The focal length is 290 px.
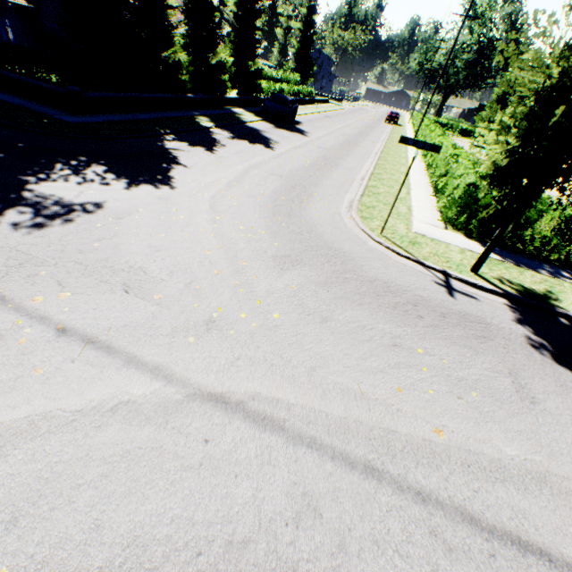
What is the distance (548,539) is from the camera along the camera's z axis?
2943 millimetres

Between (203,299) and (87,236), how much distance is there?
2833 mm

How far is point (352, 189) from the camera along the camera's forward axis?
11664mm

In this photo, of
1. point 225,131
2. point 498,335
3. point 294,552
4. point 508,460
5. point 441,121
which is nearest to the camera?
point 294,552

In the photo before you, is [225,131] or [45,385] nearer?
[45,385]

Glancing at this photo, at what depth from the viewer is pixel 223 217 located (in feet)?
23.8

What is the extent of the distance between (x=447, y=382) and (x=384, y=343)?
1.04 meters

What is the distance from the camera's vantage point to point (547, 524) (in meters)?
3.06

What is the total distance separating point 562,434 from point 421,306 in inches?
108

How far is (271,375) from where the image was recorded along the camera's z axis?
3822 millimetres

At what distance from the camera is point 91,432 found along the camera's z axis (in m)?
2.88

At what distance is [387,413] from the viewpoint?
3721 mm

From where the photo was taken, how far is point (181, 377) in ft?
11.6

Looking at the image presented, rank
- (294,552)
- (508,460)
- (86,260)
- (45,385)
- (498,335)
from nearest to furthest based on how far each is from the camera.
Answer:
(294,552)
(45,385)
(508,460)
(86,260)
(498,335)

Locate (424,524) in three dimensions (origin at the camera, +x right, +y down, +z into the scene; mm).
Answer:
(1364, 2352, 2824)

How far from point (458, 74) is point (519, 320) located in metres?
75.2

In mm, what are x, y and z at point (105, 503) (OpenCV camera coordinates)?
(-1561, 1877, 2467)

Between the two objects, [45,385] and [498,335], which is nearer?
[45,385]

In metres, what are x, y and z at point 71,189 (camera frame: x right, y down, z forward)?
(-5.14, -2.33, 6.87)

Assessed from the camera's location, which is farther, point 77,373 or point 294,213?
point 294,213

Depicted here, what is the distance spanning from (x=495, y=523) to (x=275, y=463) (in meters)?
2.36

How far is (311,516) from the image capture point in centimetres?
269

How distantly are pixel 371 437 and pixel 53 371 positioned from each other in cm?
379
